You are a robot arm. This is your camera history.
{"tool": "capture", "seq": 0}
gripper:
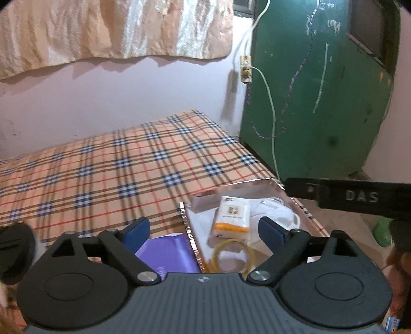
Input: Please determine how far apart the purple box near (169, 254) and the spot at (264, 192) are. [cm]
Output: Roughly 24.2 centimetres.
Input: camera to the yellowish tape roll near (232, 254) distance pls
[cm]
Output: Roughly 26.4 centimetres.
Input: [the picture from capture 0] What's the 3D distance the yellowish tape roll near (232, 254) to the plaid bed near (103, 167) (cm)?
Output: Roughly 34.5 centimetres.
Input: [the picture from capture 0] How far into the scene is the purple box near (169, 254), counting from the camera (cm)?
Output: Roughly 19.4 centimetres.
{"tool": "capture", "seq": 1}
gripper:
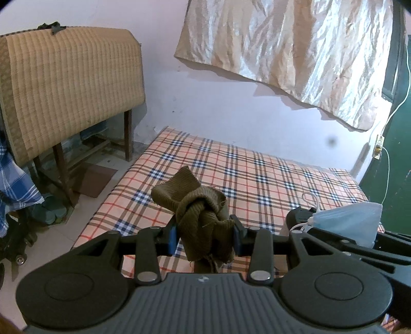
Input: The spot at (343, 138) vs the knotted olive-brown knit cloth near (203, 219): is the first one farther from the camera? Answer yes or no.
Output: Yes.
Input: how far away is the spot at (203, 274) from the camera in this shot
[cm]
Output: Roughly 6.2 centimetres.
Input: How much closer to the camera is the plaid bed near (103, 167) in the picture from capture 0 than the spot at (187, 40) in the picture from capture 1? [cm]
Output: 41.9 centimetres.
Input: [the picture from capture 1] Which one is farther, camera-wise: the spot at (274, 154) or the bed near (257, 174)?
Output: The spot at (274, 154).
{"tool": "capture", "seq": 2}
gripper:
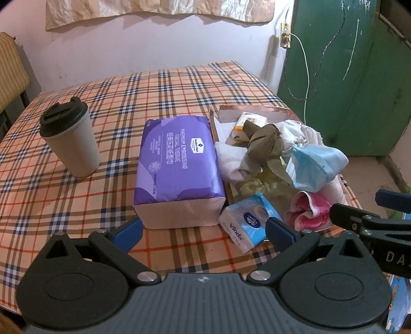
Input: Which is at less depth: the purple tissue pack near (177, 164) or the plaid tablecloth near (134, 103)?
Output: The purple tissue pack.
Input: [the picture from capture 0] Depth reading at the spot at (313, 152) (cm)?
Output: Roughly 73.9 centimetres.
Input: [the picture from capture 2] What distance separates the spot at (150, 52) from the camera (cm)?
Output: Roughly 87.3 centimetres.
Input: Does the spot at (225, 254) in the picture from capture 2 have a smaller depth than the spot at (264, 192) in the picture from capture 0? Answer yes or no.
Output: Yes.
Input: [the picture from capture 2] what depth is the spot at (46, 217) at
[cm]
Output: Roughly 22.1 centimetres.
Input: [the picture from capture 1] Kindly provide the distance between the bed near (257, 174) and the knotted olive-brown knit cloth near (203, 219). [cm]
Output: Roughly 49.1 centimetres.
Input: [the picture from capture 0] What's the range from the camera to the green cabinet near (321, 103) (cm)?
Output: Roughly 62.7 centimetres.
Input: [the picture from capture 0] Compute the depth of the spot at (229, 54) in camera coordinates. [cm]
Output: Roughly 92.6 centimetres.
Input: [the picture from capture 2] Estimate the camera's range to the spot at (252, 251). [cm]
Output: Roughly 22.3 centimetres.
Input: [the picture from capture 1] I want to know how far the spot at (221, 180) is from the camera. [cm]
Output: Roughly 53.2 centimetres.
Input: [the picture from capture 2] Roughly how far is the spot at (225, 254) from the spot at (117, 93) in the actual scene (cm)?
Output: Roughly 49.5 centimetres.
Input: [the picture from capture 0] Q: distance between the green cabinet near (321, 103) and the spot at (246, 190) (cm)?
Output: Roughly 56.5 centimetres.
